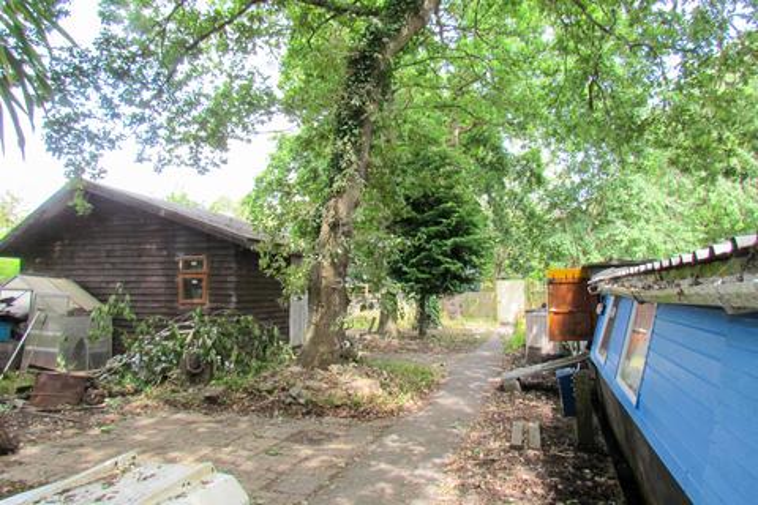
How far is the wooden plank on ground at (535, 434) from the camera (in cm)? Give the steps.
Edge pixels: (533, 421), (534, 450)
Actual size ~ 32.9 cm
Size in pixels = sqrt((534 - 533)**2 + (450 - 421)**2) = 29 px
Focal length ~ 540 px
Distance = focal length * actual size / size in pixels = 540 * 32.9 / 29 = 612.6 cm
